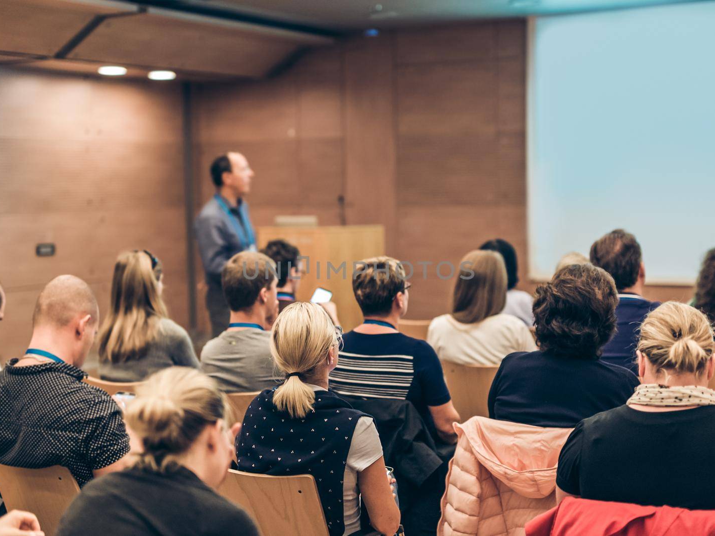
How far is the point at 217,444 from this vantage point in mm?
1612

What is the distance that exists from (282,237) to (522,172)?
2252mm

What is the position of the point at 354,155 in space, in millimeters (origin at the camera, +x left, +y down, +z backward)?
(25, -1115, -7797)

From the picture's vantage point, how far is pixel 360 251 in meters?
6.89

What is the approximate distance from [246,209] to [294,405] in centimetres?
414

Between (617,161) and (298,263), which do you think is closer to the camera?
(298,263)

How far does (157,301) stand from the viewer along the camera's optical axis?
3698 mm

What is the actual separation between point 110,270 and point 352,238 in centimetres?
244

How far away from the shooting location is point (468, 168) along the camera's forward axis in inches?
288

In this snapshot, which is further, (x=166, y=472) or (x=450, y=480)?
(x=450, y=480)

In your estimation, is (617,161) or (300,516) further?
(617,161)

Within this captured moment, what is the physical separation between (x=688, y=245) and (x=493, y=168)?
180cm

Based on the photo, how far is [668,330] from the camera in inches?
79.8

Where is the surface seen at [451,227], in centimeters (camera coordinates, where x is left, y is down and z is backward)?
(-89, -38, -745)

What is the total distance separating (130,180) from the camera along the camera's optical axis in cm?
777

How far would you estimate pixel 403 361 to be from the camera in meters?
2.93

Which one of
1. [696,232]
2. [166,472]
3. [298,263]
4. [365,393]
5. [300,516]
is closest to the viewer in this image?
[166,472]

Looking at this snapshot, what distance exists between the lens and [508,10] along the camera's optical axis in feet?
21.6

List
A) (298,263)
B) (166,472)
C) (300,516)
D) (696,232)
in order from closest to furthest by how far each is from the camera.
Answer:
(166,472), (300,516), (298,263), (696,232)

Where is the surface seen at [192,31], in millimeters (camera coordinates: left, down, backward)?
(1380, -1971, -6565)

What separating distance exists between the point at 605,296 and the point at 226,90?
6561mm

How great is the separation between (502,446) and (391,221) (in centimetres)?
543

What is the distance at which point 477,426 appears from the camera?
2.39 m
